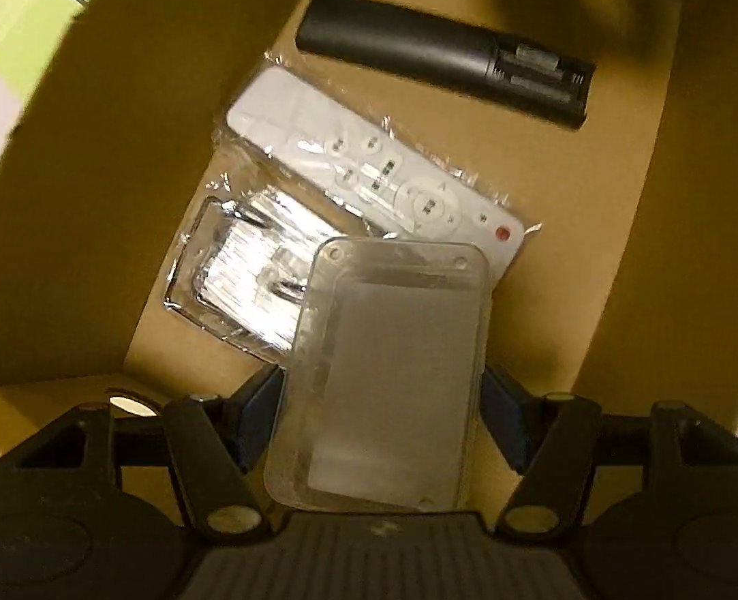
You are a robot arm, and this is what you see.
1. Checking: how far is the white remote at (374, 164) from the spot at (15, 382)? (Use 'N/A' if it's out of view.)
0.175 m.
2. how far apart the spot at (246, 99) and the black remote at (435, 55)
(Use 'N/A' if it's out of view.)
0.095 m.
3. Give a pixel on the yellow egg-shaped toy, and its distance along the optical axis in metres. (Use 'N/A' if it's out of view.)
N/A
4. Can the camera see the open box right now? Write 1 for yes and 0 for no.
1
